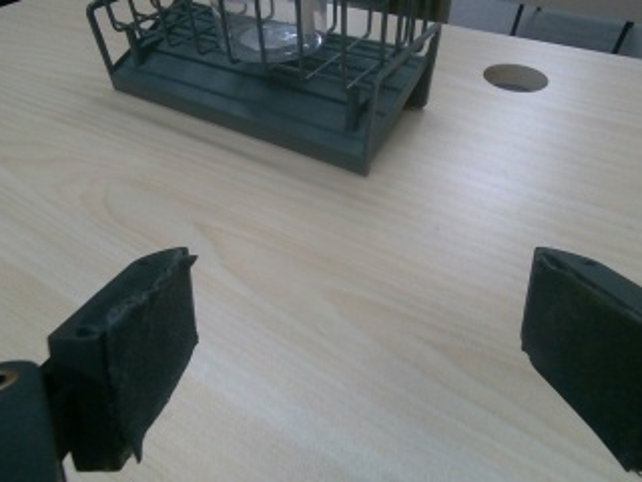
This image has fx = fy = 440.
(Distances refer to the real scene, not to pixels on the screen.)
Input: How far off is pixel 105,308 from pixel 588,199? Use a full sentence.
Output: The distance from pixel 588,199 to pixel 105,308 is 26.1 cm.
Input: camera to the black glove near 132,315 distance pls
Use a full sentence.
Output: I can't answer that: there isn't a black glove in the photo.
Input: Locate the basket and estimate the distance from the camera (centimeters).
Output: 295,95, 28.9 cm
